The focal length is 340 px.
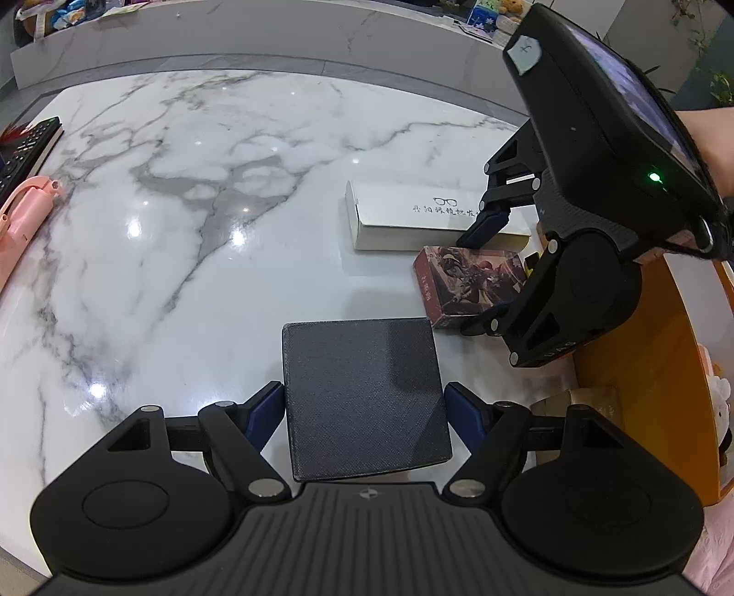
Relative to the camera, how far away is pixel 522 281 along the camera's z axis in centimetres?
24.4

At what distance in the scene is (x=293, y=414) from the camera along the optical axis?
5.08 inches

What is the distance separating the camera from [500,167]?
19.5 centimetres

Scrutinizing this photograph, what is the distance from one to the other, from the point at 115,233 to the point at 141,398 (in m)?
0.135

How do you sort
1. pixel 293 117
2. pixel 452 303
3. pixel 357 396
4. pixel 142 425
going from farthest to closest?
1. pixel 293 117
2. pixel 452 303
3. pixel 357 396
4. pixel 142 425

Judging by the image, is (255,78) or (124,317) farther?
(255,78)

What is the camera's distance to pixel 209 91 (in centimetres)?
30.8

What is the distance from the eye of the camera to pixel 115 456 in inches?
2.38

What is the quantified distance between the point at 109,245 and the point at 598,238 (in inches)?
12.03

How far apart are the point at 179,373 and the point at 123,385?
0.129ft

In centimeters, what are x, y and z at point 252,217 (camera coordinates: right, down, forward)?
(-8.8, -7.6, 23.9)

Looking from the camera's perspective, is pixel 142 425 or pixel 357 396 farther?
pixel 357 396

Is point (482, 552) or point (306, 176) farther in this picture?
point (306, 176)

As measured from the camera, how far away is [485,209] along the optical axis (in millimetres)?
217

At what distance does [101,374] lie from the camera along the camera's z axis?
0.530 feet

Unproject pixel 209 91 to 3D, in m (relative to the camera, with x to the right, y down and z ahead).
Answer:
(-0.190, -0.271, 0.308)

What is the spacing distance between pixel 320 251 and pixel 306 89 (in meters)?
0.256

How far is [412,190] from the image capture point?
0.833ft

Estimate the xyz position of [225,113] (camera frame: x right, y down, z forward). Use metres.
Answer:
(-0.152, -0.218, 0.292)

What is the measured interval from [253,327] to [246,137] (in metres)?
0.200

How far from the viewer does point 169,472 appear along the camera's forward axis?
60mm

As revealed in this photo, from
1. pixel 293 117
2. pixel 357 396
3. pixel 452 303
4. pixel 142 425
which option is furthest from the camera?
pixel 293 117

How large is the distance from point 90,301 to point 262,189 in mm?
161
